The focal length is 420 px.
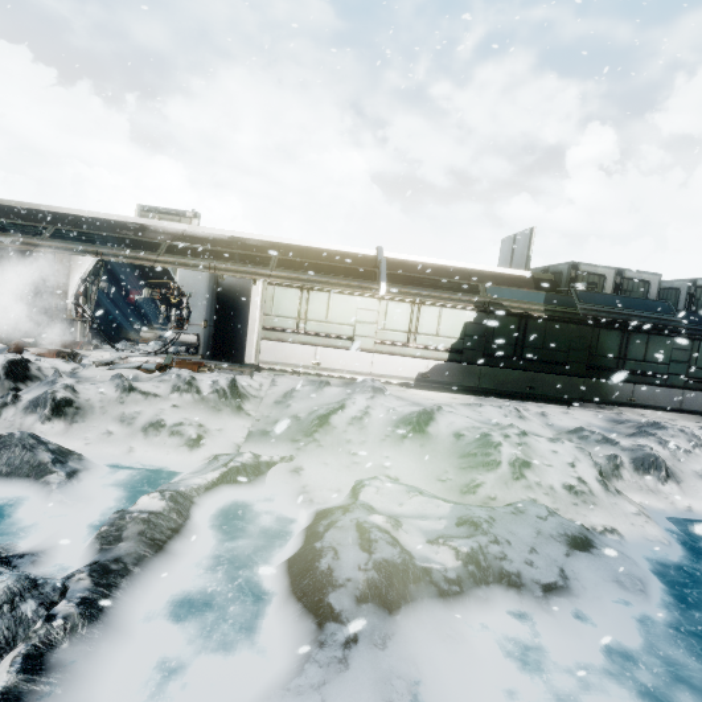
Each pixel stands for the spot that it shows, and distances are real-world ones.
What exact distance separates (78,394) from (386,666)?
8284 mm

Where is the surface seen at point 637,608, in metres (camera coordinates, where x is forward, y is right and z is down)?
(5.59, 3.82, 3.42)

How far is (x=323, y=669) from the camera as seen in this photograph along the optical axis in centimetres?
397

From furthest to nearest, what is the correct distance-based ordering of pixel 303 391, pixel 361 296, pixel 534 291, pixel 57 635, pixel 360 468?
pixel 534 291 → pixel 361 296 → pixel 303 391 → pixel 360 468 → pixel 57 635

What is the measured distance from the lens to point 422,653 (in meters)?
4.39

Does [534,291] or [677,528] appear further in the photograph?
[534,291]

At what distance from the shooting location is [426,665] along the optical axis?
14.0 ft

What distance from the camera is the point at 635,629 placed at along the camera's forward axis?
17.4ft

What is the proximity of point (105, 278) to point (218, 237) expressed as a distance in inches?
359

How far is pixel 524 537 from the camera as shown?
21.8ft

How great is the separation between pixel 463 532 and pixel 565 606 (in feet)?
5.14

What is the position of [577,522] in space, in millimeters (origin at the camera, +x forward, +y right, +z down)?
(7301, 3928, 2978)

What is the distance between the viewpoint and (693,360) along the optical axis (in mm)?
14259

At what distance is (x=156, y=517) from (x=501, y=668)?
456cm

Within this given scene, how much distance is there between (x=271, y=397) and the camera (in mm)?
11763

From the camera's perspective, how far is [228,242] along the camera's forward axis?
15533mm

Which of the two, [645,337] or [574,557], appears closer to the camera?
[574,557]

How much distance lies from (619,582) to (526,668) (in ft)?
7.70

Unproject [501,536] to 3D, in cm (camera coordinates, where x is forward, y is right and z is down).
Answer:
(637, 228, 279)

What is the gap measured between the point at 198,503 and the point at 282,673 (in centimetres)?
336

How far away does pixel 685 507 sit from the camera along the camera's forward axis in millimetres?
8912

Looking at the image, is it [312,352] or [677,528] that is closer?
[677,528]

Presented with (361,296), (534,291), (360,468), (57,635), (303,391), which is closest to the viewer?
(57,635)
